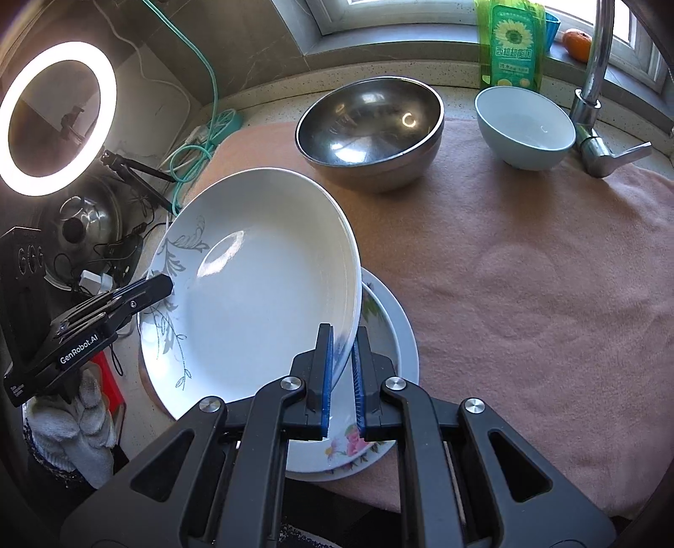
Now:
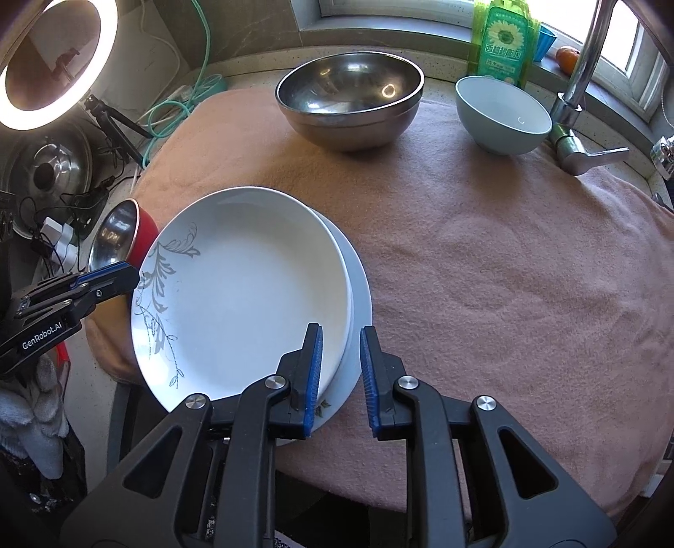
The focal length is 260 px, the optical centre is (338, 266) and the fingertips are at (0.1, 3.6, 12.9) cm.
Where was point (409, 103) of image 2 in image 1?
[433, 139]
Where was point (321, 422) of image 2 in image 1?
[378, 455]
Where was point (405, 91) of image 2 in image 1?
[425, 118]
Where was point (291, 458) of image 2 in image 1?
[352, 484]
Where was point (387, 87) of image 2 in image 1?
[406, 116]
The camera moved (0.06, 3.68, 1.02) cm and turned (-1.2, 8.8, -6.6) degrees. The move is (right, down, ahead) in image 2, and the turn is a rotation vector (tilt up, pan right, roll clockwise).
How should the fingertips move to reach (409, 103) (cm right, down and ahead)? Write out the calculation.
Match in image 1: (433, 139)
Lens distortion: too large to triangulate
Depth by eye: about 17.9 cm
Right of the camera: about 5.9 cm
Down from the camera: about -13.5 cm
From the fingertips = (right, down, depth) - fingertips = (5.9, -13.5, 17.9) - (0.1, 3.6, 12.9) = (5.8, -17.1, 5.0) cm
Is that point where the fingertips would close? no
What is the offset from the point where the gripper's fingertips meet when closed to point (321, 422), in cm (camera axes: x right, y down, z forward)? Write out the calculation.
Match in image 1: (378, 455)
Lens distortion: too large to triangulate
Depth by eye: about 14.7 cm
Right of the camera: about -1.1 cm
Down from the camera: about 10.1 cm
From the fingertips = (right, down, depth) - fingertips = (-1.1, 10.1, 14.7) - (0.1, 3.6, 12.9) = (-1.2, 6.5, 1.8) cm
Is that point where the fingertips would close? no
